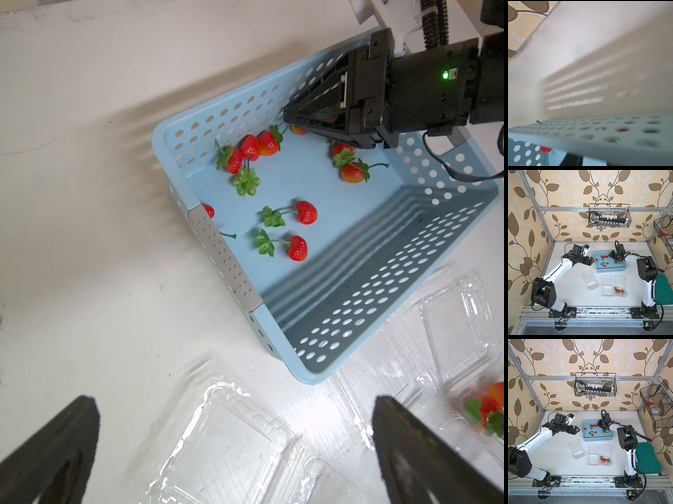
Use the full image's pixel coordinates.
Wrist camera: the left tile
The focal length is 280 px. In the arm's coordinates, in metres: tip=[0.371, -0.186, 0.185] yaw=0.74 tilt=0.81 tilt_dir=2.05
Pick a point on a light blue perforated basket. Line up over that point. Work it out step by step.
Light blue perforated basket: at (374, 305)
Spot straight below the gripper: (187, 370)
Offset right in the image ≈ 0.146 m
Offset up in the image ≈ 0.048 m
Image right, in the arm's axes = (cos(yaw), sin(yaw)) = (cos(0.74), sin(0.74)) = (0.738, 0.674)
Image up, in the arm's axes = (-sin(yaw), cos(yaw)) = (-0.674, 0.738)
Move = offset right · image right + offset up · image up = 0.146 · (0.738, 0.674) + 0.048 · (-0.674, 0.738) = (0.075, 0.134) m
New position = tip + move = (0.371, -0.186) + (0.075, 0.134) = (0.446, -0.052) m
Distance to move = √(0.075² + 0.134²) = 0.154 m
Lined up before moving (within 0.02 m)? 0.154 ≥ 0.02, so no
